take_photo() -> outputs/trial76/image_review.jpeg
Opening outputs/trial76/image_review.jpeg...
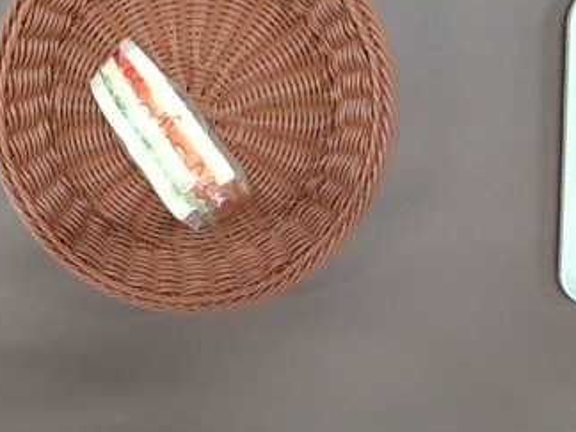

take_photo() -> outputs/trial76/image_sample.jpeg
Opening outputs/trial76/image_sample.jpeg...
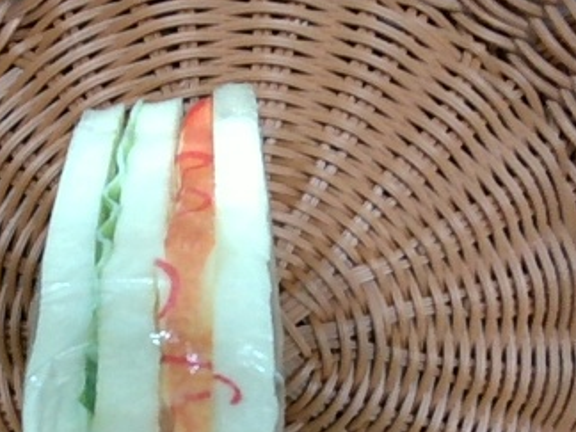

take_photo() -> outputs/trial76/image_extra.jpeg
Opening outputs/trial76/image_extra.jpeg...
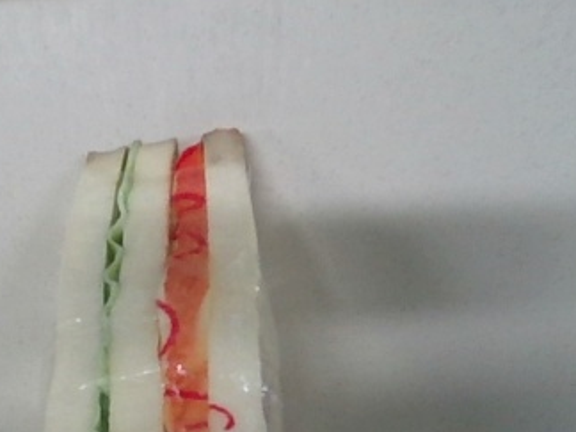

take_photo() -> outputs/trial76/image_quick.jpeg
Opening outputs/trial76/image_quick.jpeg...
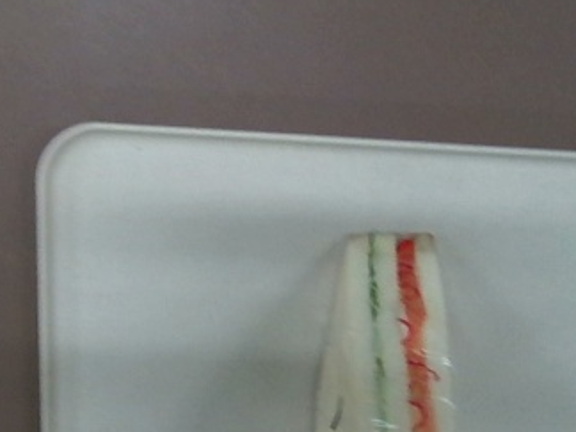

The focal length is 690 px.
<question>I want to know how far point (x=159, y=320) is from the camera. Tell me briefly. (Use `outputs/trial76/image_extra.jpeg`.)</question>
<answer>Close to 14.3 centimetres.</answer>
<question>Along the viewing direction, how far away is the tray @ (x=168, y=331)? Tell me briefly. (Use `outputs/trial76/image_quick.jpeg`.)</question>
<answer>Roughly 39.7 centimetres.</answer>
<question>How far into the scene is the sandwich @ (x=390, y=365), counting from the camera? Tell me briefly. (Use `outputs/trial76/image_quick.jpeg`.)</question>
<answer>Approximately 34.6 centimetres.</answer>
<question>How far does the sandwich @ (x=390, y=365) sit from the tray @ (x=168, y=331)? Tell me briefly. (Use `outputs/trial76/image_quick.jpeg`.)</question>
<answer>Roughly 13.2 centimetres in a straight line.</answer>
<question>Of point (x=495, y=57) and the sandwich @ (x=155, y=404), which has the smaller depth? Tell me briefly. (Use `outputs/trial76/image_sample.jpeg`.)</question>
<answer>The sandwich @ (x=155, y=404) is nearer the lens.</answer>
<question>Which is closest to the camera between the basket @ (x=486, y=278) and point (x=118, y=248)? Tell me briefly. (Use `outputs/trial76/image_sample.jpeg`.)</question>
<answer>The nearer one is point (x=118, y=248).</answer>
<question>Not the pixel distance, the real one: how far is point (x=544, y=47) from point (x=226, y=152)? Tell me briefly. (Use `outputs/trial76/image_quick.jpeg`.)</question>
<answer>Roughly 17.2 centimetres.</answer>
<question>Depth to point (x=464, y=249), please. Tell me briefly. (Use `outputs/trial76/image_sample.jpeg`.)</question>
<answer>20.9 centimetres from the camera.</answer>
